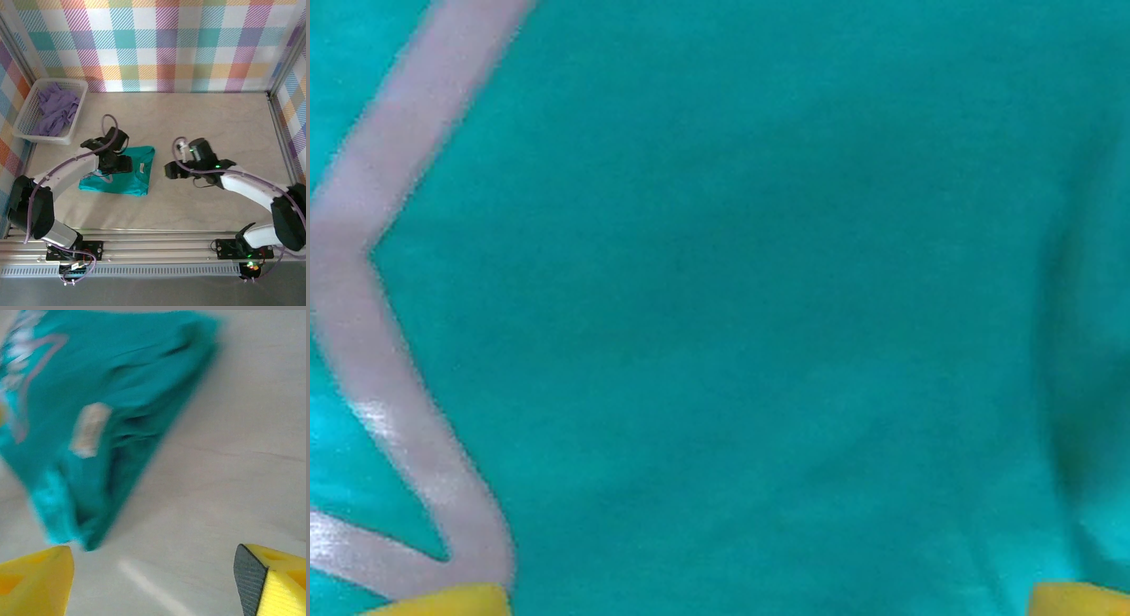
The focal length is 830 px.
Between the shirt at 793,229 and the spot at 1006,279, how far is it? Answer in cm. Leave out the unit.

4.0

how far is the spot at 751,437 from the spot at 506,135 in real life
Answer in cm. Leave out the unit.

6.9

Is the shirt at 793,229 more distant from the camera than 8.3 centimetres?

yes

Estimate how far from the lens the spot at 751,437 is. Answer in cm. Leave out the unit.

15.6

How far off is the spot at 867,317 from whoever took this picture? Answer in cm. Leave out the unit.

15.1

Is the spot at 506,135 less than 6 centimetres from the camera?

no

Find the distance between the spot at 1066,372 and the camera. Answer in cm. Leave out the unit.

14.9

